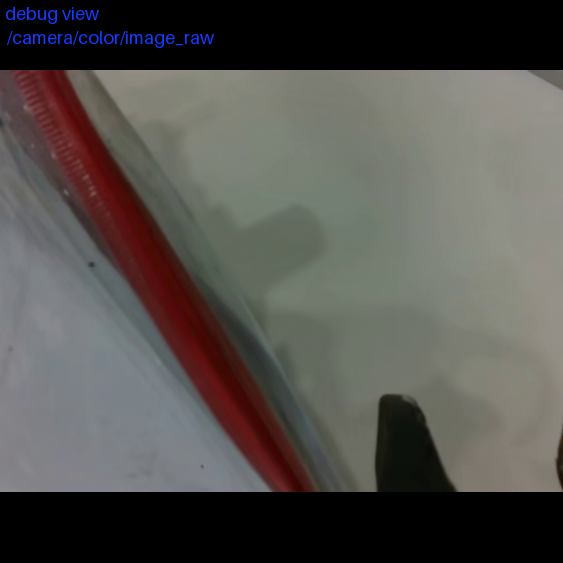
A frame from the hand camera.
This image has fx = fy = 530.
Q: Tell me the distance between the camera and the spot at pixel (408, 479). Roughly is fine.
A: around 9 centimetres
